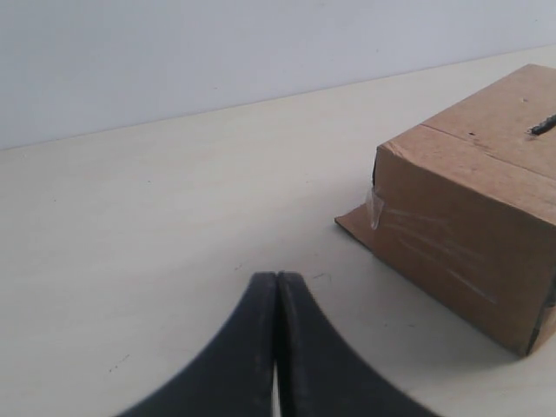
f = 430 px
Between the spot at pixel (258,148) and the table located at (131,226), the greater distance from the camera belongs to the spot at pixel (258,148).
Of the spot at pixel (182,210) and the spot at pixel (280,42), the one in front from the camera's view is the spot at pixel (182,210).
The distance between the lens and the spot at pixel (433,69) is 668mm.
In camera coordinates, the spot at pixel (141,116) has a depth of 651mm.
